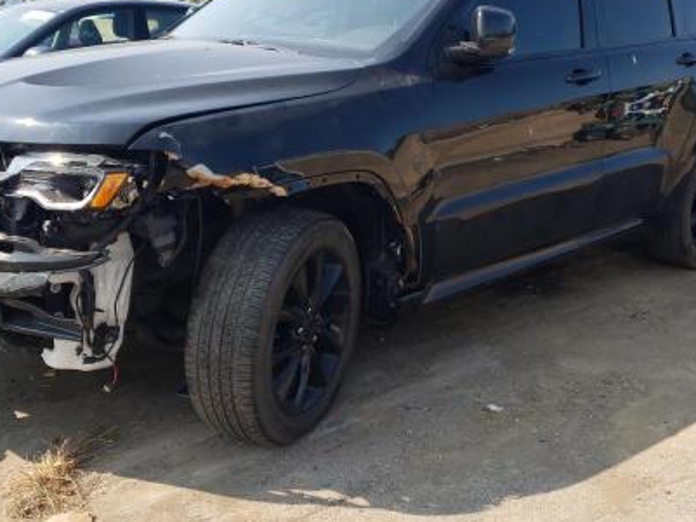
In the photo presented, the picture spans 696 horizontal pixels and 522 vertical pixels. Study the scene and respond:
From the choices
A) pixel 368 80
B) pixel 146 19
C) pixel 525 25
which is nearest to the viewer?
pixel 368 80

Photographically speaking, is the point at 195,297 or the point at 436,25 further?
the point at 436,25

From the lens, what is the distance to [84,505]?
2.94 meters

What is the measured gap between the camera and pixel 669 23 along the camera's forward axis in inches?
197

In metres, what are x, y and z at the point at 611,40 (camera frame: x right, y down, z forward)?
(1.31, -1.10, 4.51)

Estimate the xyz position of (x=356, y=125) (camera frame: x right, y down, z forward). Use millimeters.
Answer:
(31, -482, 3231)

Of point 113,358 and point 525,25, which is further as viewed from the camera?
point 525,25

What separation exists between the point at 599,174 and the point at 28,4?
5.25 metres

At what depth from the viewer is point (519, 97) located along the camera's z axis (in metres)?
3.90

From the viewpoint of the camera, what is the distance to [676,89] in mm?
4922

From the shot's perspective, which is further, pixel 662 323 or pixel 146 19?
pixel 146 19

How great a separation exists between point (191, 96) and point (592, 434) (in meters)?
1.94

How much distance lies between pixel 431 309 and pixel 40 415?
2091mm

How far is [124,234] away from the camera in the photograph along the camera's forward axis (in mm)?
2745

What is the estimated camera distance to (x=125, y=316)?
2840 mm

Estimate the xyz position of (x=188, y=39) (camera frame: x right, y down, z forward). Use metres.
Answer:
(-0.72, -1.01, 4.10)

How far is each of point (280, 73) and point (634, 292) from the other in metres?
2.83

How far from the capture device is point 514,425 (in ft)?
11.6

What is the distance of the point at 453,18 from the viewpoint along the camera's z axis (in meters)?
3.66

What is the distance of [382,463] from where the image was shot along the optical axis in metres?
3.22

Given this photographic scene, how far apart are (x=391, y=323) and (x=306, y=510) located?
1.09 m

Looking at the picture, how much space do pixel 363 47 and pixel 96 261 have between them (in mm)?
1471

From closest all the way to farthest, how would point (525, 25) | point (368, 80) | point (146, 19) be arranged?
1. point (368, 80)
2. point (525, 25)
3. point (146, 19)
